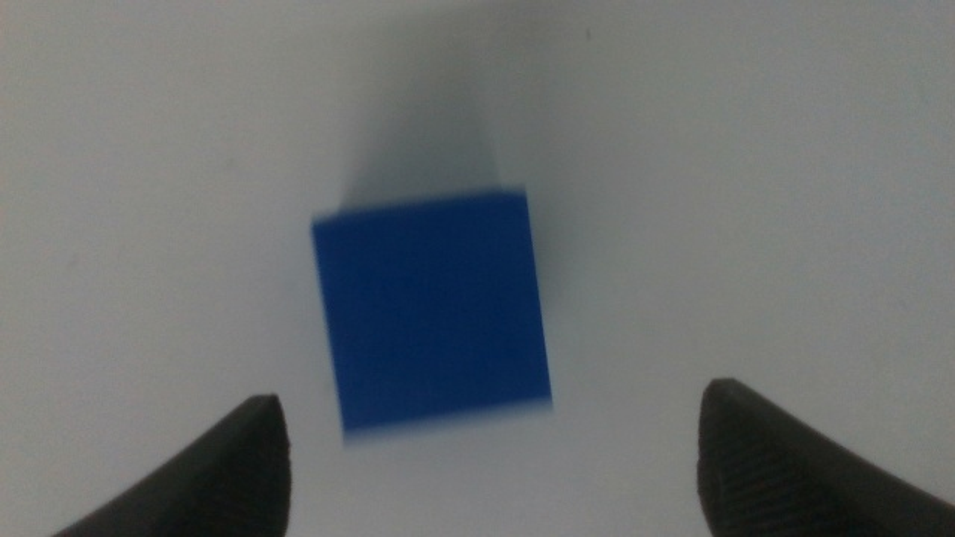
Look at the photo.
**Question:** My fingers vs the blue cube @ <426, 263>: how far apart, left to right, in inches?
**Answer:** 0.6 inches to the left

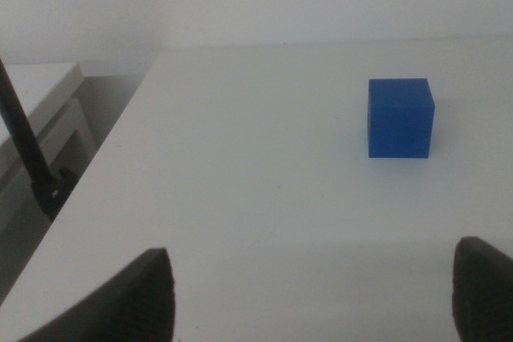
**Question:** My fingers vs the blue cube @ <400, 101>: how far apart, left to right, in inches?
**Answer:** 2.8 inches to the right

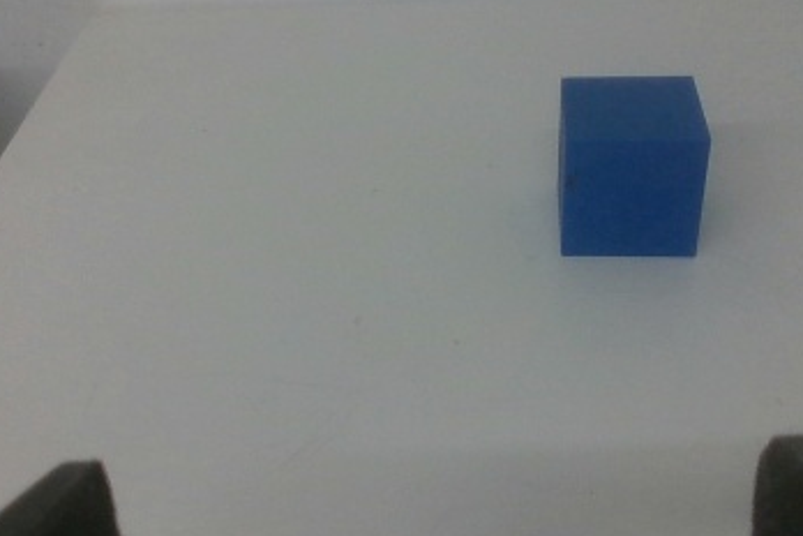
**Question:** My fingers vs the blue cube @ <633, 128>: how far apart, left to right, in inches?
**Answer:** 2.8 inches to the right

